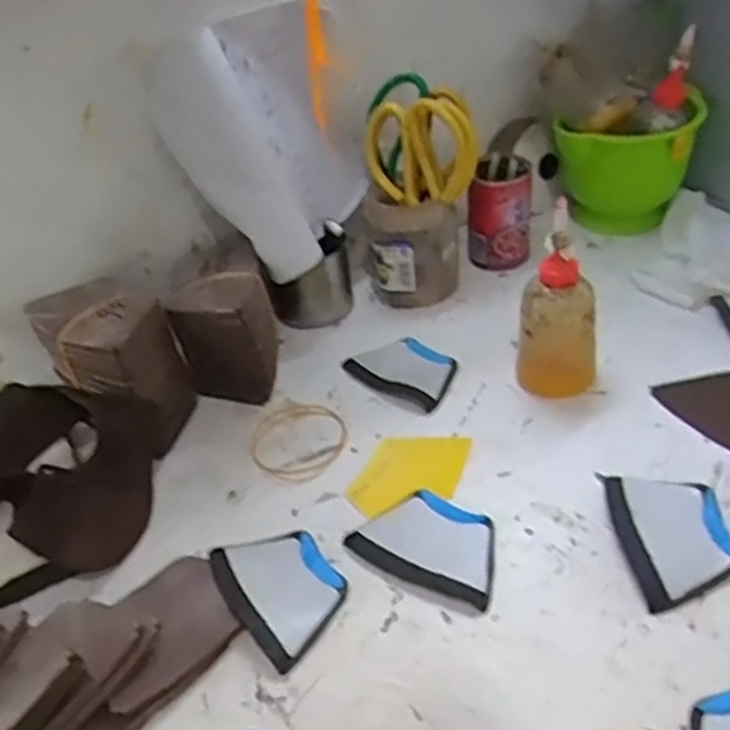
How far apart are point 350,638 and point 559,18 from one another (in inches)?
25.51

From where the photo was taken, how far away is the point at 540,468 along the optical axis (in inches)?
21.96

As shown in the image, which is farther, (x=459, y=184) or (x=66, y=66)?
(x=459, y=184)

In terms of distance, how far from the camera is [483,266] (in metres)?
0.757

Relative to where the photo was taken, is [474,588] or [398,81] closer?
[474,588]

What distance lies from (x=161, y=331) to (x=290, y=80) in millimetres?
247

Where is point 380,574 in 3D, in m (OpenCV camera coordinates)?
(0.011, 0.141, 0.502)

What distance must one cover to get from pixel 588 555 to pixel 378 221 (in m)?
0.351

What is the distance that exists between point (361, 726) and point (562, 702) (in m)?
0.115

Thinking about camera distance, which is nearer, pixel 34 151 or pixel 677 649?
pixel 677 649

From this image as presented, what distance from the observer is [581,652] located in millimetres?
447

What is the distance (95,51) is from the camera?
58.7 cm

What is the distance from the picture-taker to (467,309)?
0.716 m

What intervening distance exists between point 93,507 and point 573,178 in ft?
1.805

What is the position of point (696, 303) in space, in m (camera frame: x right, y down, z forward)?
(0.299, -0.056, 0.676)

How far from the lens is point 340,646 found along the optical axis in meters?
0.468

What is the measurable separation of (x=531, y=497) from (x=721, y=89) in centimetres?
64.9

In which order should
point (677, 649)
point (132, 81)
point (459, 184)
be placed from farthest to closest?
point (459, 184) > point (132, 81) > point (677, 649)

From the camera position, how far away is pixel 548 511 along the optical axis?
1.731ft

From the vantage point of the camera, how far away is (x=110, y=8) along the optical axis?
58.5 centimetres

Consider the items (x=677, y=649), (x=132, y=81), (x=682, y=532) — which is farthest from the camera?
(x=132, y=81)

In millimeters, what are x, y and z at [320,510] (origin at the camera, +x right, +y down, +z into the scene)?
(-33, 107, 554)

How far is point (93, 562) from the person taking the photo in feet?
1.693
